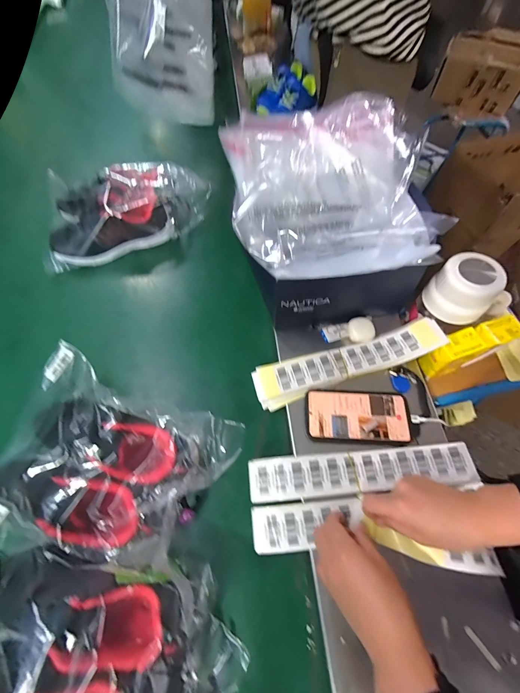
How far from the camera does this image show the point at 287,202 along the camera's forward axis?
1.679 ft

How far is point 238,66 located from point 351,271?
107.4 cm

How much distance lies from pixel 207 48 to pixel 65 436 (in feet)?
2.849

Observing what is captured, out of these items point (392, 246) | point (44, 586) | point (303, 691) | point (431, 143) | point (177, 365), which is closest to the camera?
point (44, 586)

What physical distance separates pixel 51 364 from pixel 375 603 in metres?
0.520

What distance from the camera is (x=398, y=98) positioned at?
0.677 m

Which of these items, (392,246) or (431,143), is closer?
(392,246)

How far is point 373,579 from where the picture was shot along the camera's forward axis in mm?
300

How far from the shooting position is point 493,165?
45.74 inches

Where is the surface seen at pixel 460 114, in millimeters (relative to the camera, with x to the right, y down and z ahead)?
(854, -986, 1229)

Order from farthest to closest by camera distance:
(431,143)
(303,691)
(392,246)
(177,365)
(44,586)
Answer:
1. (431,143)
2. (177,365)
3. (392,246)
4. (303,691)
5. (44,586)

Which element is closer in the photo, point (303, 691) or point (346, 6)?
point (303, 691)

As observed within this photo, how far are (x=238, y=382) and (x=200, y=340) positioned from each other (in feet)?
0.387

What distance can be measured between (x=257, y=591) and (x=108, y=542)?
212 mm

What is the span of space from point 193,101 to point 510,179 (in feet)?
4.185

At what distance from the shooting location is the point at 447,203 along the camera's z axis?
104.6 centimetres

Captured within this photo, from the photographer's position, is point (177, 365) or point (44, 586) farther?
point (177, 365)

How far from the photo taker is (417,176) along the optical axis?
1.634 m

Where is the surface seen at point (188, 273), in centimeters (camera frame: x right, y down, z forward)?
(-15.6, -16.1, 63.1)

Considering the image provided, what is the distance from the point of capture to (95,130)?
0.907m

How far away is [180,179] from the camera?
2.069 ft

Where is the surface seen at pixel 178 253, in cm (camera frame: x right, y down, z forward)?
(-18.3, -20.9, 64.9)

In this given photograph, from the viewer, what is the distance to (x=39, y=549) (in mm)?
347
